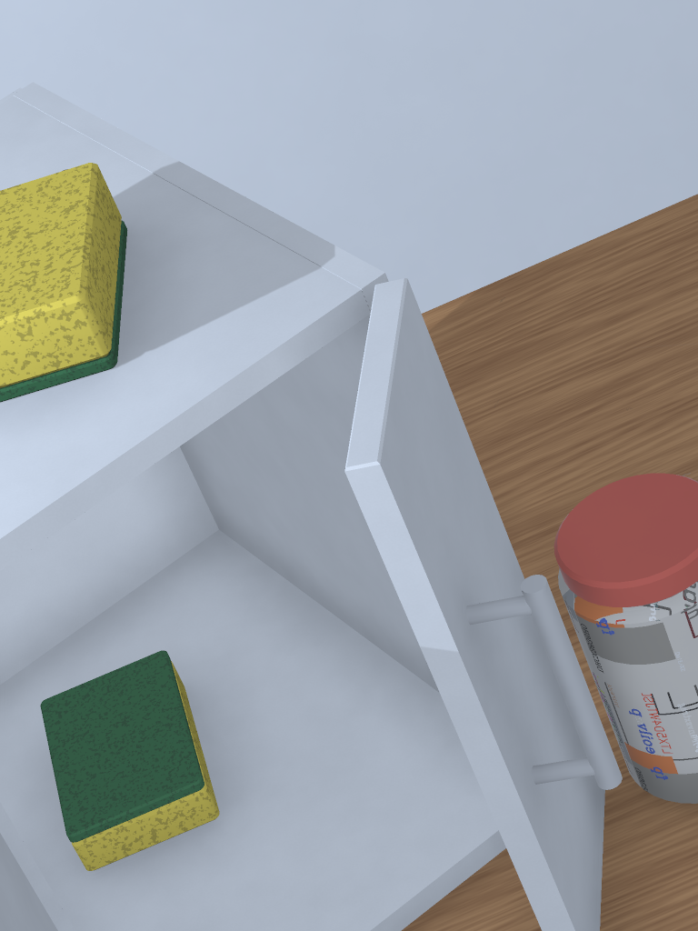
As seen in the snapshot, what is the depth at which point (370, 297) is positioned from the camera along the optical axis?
108.0 cm

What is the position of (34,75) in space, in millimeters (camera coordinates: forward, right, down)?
(1644, -195, -242)

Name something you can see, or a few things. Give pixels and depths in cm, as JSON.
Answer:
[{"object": "sponge", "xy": [127, 761], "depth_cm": 131.6}]

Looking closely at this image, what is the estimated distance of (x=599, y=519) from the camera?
1.18 meters

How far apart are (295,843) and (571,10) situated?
66.7 centimetres

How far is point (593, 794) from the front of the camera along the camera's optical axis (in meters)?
1.22

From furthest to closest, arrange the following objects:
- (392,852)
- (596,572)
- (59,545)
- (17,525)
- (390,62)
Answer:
(390,62) → (59,545) → (392,852) → (596,572) → (17,525)

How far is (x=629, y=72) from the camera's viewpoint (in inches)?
68.60

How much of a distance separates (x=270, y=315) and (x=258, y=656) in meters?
0.35

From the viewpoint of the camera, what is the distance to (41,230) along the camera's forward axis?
1123 millimetres

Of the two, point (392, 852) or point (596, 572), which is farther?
point (392, 852)

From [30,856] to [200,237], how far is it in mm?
276

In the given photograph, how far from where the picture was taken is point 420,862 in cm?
123.4

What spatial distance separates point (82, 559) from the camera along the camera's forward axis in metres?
1.45

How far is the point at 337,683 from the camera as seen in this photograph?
135.3 cm

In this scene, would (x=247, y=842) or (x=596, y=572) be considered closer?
(x=596, y=572)

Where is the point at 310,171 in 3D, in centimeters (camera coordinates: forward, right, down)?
(172.5, -2.5, -19.2)

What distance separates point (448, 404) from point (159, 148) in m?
0.64
